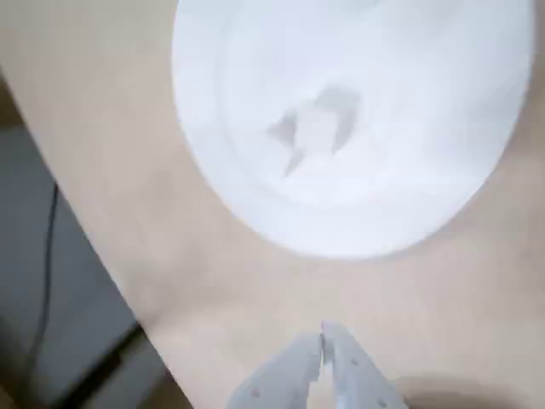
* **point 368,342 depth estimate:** 0.238 m
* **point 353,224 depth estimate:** 0.189 m
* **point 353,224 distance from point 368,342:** 0.111 m
